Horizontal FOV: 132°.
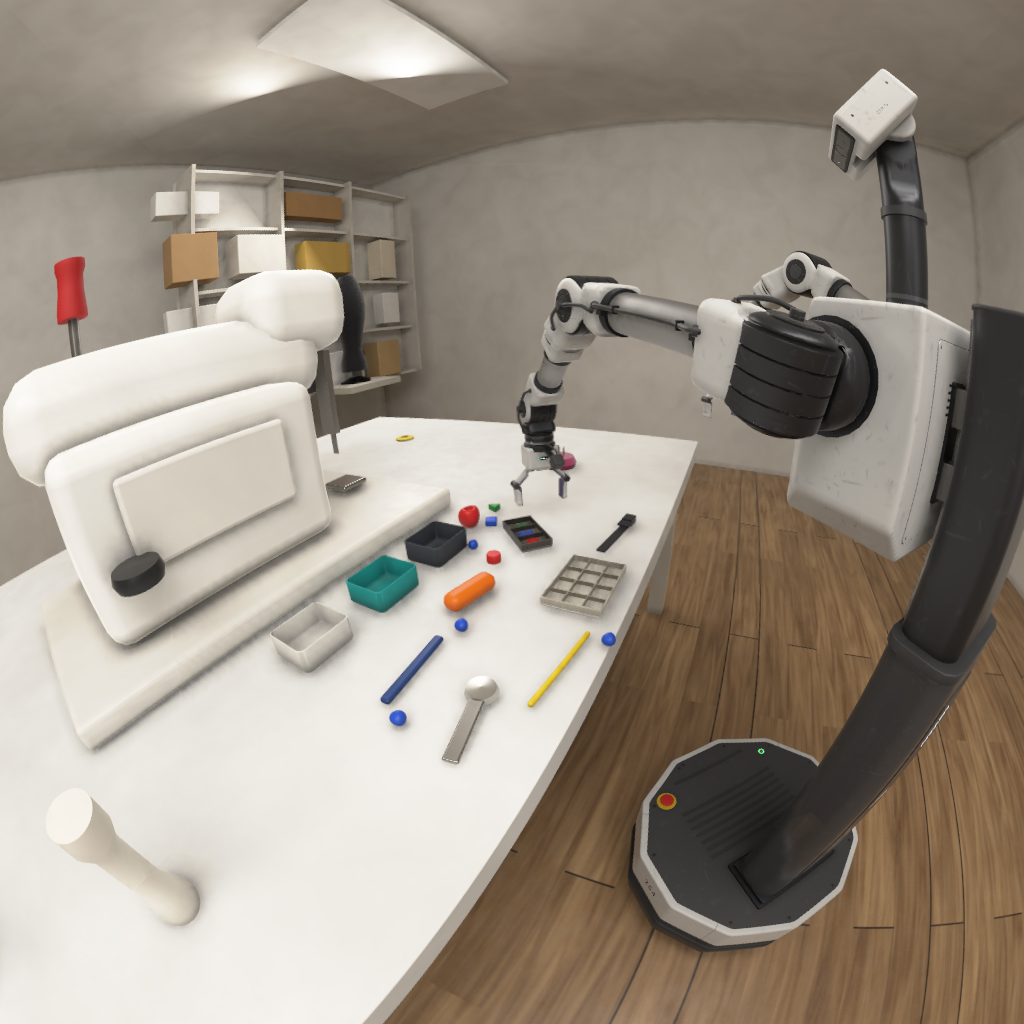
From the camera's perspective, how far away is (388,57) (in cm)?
160.7

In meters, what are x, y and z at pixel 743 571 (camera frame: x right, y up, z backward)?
(1.250, -0.321, -2.163)

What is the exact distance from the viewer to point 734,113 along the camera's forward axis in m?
2.254

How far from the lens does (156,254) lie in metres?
2.386

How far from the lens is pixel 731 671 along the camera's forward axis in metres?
1.524

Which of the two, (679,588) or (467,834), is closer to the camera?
(467,834)

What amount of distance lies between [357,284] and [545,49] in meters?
2.288

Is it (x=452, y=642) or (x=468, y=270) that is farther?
(x=468, y=270)

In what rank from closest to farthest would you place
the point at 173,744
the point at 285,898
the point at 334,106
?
the point at 285,898
the point at 173,744
the point at 334,106

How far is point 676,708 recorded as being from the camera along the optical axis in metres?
1.398

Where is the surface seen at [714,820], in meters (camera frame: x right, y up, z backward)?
(0.463, -0.705, -0.771)

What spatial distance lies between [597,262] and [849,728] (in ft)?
13.156

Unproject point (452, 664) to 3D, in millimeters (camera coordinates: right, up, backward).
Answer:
(-87, -224, -622)

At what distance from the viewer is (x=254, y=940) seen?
0.746 feet

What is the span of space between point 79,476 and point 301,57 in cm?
282.2

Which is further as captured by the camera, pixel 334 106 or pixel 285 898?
pixel 334 106

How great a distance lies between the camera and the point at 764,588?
2001 mm

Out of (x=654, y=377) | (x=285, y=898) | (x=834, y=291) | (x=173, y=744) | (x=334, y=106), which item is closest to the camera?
(x=285, y=898)

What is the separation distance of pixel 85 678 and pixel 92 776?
0.187 meters

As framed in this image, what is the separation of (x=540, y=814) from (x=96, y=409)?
143.1 centimetres

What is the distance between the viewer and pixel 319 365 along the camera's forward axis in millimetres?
1053

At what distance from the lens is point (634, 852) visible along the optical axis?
31.52 inches

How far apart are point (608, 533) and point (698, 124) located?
3944 mm
